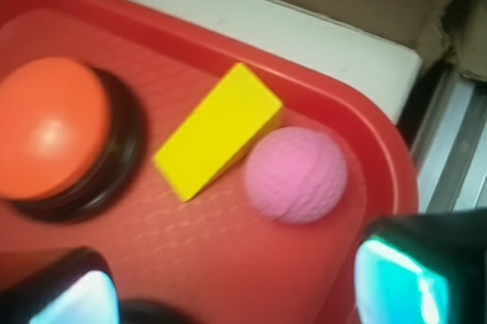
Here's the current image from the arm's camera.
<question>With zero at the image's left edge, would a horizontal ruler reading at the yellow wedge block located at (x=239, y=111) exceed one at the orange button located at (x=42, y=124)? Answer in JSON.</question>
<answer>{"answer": "yes"}</answer>
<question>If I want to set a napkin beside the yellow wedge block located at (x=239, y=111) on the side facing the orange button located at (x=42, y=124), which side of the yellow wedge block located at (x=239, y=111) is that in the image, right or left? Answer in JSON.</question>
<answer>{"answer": "left"}</answer>
